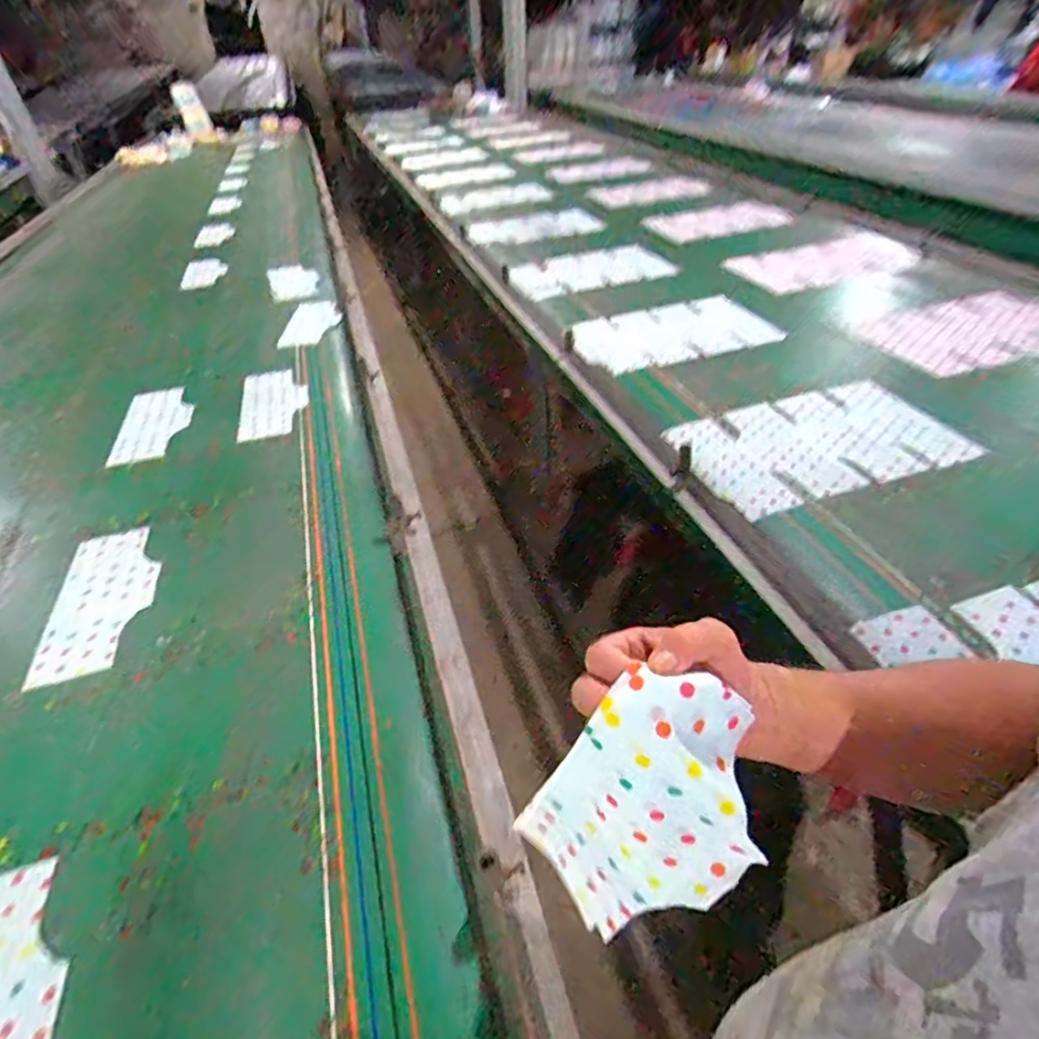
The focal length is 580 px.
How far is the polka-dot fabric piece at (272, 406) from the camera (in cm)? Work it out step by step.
Opposite edges: (273, 371), (273, 438)
True size: about 15.0 cm
Apparent size = 438 - 371 = 67 px
Distance from the camera = focal length * true size / apparent size = 580 * 15.0 / 67 = 129.9 cm
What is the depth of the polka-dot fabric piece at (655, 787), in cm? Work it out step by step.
Opposite edges: (556, 873), (753, 713)
True size: about 18.2 cm
Apparent size = sqrt((753 - 556)^2 + (873 - 713)^2) = 254 px
Distance from the camera = focal length * true size / apparent size = 580 * 18.2 / 254 = 41.6 cm
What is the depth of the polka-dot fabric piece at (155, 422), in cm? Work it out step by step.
Opposite edges: (182, 388), (107, 468)
True size: about 23.6 cm
Apparent size = sqrt((182 - 107)^2 + (468 - 388)^2) = 110 px
Distance from the camera = focal length * true size / apparent size = 580 * 23.6 / 110 = 124.4 cm
